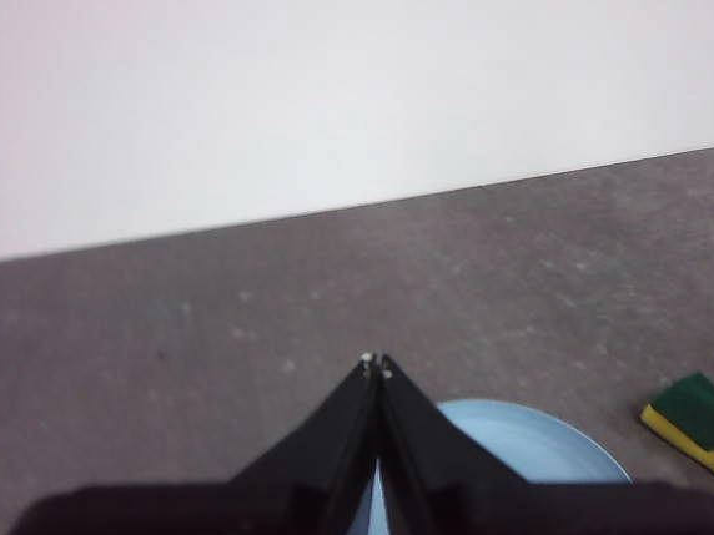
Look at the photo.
depth diff the spot at [418, 473] - the spot at [95, 514]: 2.6 centimeters.
depth diff the spot at [361, 135] - the plate seen at [529, 444]: 34.8 centimeters.
depth diff the spot at [355, 167] - the spot at [16, 187]: 12.7 centimeters.
camera range to the spot at [476, 90]: 81.9 centimeters.
Distance (the spot at [16, 187], the plate seen at [529, 444]): 64.5 centimeters.
the spot at [355, 167] → the spot at [95, 514] length: 79.0 centimeters.
Euclidean the spot at [476, 90]–the spot at [630, 119]: 30.8 centimeters.
